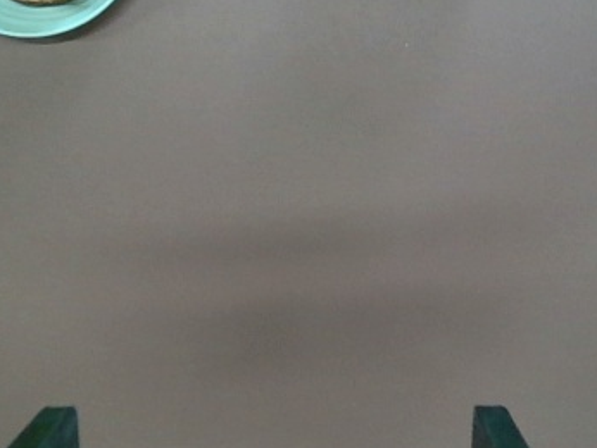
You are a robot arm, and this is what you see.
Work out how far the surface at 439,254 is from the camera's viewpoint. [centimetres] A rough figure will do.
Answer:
58 centimetres, roughly.
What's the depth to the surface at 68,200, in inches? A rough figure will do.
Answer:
Close to 23 inches.
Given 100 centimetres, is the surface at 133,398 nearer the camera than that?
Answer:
Yes.
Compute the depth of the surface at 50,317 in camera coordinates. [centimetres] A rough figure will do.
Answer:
The camera is 61 centimetres from the surface at 50,317.
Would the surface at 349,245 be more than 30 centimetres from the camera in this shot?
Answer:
Yes.
